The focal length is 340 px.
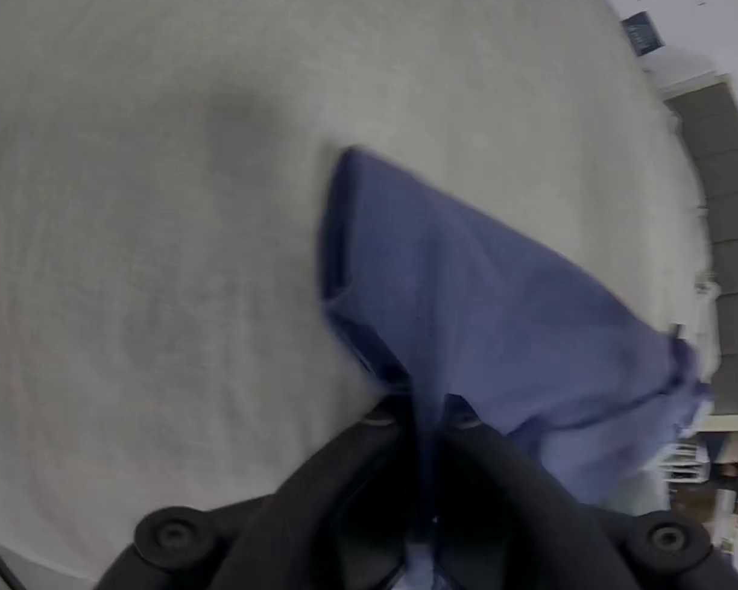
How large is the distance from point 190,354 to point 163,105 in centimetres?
6.6

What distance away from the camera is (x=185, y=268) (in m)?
0.08

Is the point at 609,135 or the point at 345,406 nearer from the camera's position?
the point at 345,406

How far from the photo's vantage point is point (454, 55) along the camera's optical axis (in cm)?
14.1

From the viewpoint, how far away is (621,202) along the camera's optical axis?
27.8 centimetres

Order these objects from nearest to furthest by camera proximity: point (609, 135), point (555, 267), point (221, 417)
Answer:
point (221, 417), point (555, 267), point (609, 135)

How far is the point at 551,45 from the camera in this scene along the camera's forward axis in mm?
219

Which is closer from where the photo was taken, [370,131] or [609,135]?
[370,131]

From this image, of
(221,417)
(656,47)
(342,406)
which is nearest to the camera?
(221,417)

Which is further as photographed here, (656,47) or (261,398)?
(656,47)

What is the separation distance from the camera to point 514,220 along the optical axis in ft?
0.53

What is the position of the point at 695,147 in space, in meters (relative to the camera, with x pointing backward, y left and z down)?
(-0.667, -1.030, -0.443)

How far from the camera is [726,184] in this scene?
22.71 inches

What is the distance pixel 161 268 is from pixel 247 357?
3.2 centimetres

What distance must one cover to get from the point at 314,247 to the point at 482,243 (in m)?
0.07

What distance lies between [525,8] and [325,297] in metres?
0.30

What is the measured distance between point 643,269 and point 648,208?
12.2 centimetres

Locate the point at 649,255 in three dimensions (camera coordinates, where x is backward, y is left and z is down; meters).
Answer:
(-0.334, -0.355, -0.040)

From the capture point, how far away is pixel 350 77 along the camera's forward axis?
0.11 m

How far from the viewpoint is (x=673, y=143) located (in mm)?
629

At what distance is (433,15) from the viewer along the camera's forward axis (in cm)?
13.3

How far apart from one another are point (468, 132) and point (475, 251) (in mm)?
59

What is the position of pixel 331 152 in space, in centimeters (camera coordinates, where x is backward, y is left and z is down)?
(-10.4, 1.3, -4.5)
